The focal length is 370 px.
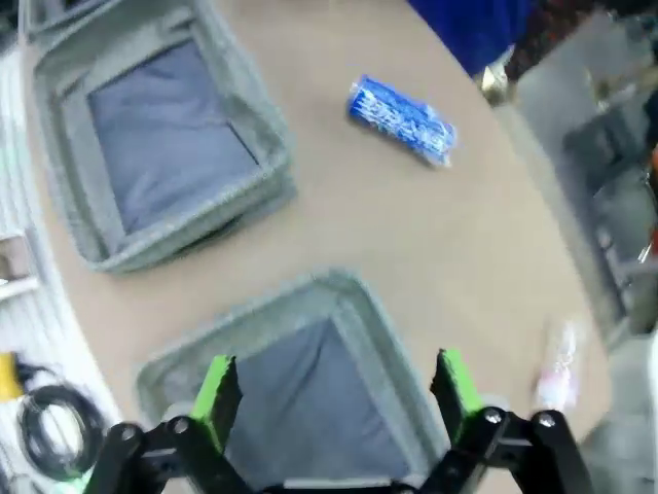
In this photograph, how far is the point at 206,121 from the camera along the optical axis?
395 millimetres

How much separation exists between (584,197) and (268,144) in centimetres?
178.8

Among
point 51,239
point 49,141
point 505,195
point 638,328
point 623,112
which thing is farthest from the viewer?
point 638,328

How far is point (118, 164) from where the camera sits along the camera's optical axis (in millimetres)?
369

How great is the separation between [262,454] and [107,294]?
234 millimetres

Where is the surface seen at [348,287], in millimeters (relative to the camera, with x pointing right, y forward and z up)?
(18, 344, -31)

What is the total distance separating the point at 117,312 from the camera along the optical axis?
34.4 cm

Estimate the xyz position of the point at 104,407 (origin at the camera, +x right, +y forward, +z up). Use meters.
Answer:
(-0.328, 0.439, -0.222)

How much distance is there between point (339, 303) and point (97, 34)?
16.81 inches

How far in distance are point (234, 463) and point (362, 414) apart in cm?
14.4

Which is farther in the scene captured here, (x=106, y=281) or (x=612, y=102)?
(x=612, y=102)

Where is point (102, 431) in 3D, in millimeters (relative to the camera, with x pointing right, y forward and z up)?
(-330, 423, -257)

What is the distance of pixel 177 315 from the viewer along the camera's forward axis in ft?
1.163

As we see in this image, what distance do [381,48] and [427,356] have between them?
408 millimetres

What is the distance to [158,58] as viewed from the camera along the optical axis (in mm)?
399

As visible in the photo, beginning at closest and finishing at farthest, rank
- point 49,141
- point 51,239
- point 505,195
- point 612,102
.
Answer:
1. point 49,141
2. point 51,239
3. point 505,195
4. point 612,102

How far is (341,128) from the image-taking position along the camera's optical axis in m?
0.424

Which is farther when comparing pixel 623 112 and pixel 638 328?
pixel 638 328

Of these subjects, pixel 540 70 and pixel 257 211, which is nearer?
pixel 257 211

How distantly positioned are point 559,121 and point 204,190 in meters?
1.898

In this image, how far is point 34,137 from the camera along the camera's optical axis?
35.9 cm

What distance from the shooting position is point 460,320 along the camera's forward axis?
0.405m

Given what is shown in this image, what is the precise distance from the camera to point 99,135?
37.0cm
